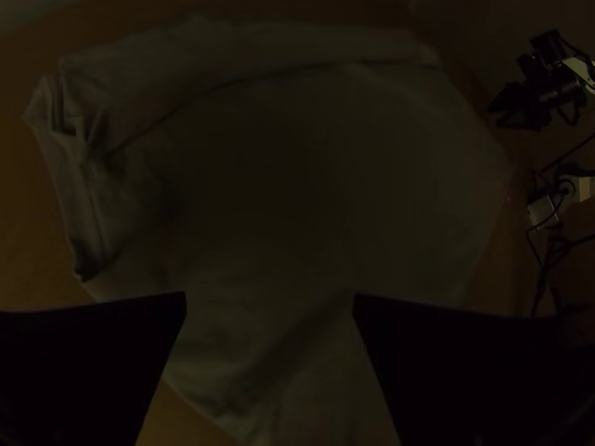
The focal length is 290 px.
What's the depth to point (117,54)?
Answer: around 0.223 metres
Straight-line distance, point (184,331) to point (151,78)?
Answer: around 0.232 metres
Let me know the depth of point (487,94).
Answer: around 0.583 metres
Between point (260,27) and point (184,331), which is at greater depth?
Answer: point (260,27)
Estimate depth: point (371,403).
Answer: around 0.184 metres
